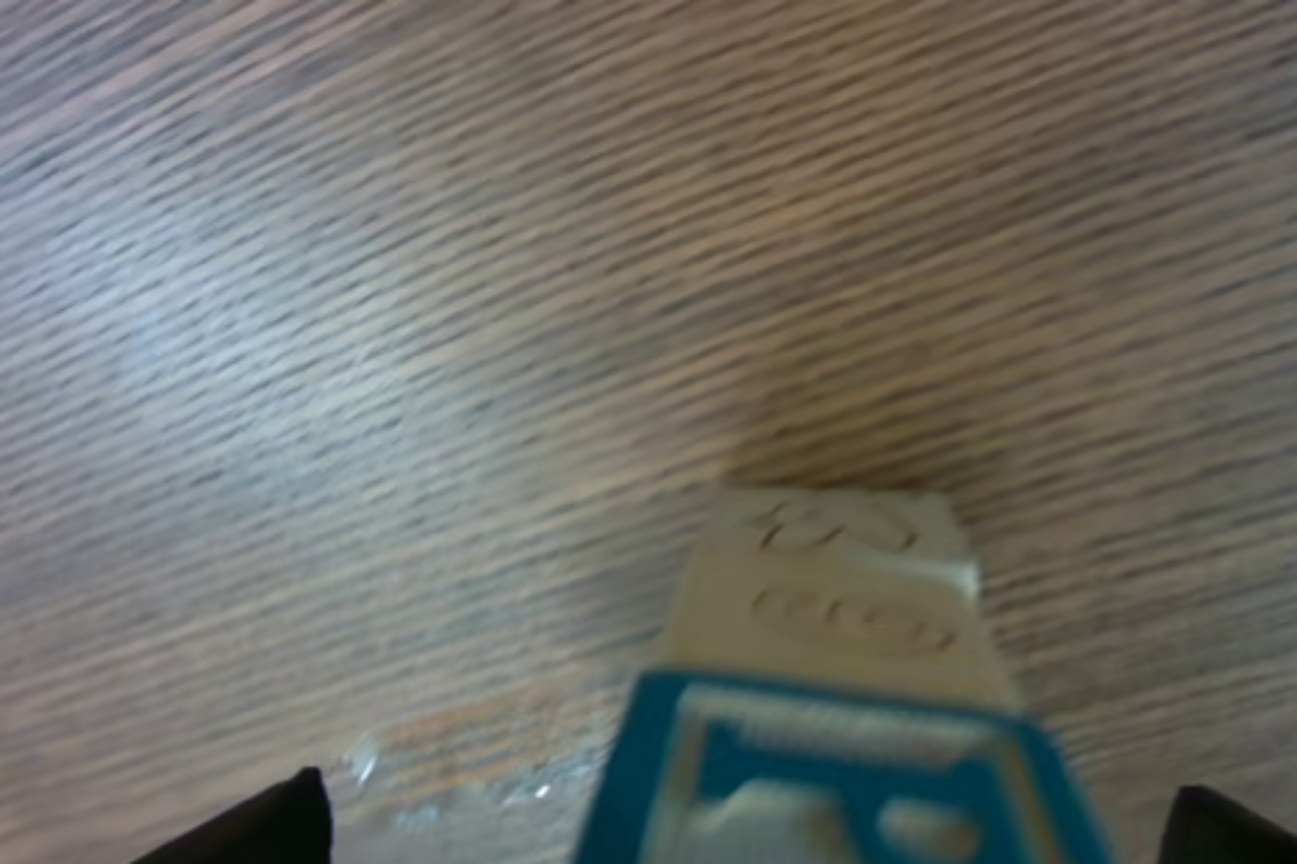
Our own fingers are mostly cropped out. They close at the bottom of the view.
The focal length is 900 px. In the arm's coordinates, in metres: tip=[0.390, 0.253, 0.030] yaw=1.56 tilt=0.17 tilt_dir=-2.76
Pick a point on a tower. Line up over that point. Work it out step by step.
Tower: at (826, 737)
Where the gripper would land: (762, 663)
Error right in the image ≈ 0.008 m
Error up in the image ≈ 0.028 m, ignoring height (the point only appears below the landing spot because of the viewpoint)
Image right, in the arm's axes = (cos(yaw), sin(yaw)) = (cos(1.56), sin(1.56)) = (0.011, 1.000)
Image up, in the arm's axes = (-sin(yaw), cos(yaw)) = (-1.000, 0.011)
Move = error right * image right + error up * image up = 0.008 * (0.011, 1.000) + 0.028 * (-1.000, 0.011) = (-0.028, 0.008) m
Target = tip + move = (0.390, 0.253) + (-0.028, 0.008) = (0.362, 0.261) m
Length of the move = sqrt((-0.028)^2 + 0.008^2) = 0.029 m
Lined up before the move (within 0.02 m)? 0.029 >= 0.02, so no
